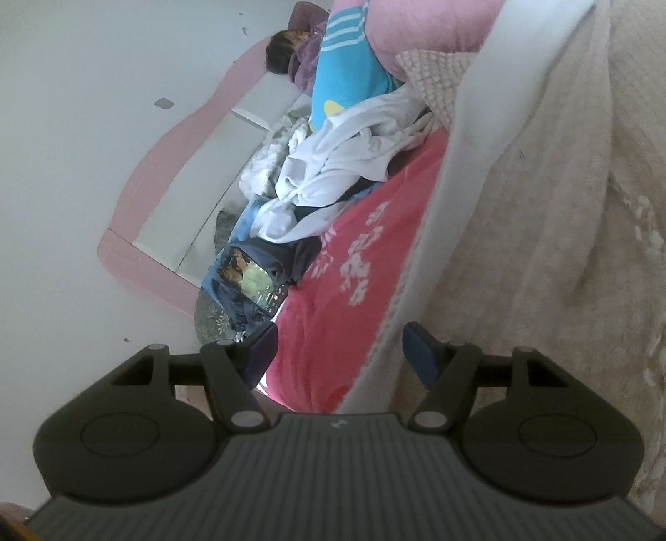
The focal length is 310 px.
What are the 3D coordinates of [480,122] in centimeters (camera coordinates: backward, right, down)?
(-23.8, 12.6, -12.4)

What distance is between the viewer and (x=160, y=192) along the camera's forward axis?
38.76 inches

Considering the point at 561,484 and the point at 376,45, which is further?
the point at 376,45

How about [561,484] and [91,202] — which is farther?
[91,202]

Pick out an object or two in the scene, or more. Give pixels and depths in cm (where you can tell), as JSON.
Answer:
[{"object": "garment", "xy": [541, 233], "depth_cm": 15.2}, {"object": "lit screen", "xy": [250, 279]}]

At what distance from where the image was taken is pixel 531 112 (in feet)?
0.706

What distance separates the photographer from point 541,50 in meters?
0.212

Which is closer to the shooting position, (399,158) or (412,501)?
(412,501)

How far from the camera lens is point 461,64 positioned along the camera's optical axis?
303mm

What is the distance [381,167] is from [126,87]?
4.399 ft

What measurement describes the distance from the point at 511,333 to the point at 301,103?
136.5 cm

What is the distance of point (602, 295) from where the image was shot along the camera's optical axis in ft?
0.335

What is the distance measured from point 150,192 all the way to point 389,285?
1046 millimetres

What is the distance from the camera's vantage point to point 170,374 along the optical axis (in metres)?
0.074

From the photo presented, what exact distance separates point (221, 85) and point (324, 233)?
1.113 metres

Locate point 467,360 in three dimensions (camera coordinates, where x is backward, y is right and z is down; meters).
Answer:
(-0.083, 0.038, 0.029)

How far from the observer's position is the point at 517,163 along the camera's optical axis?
200mm

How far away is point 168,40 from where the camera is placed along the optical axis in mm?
1136
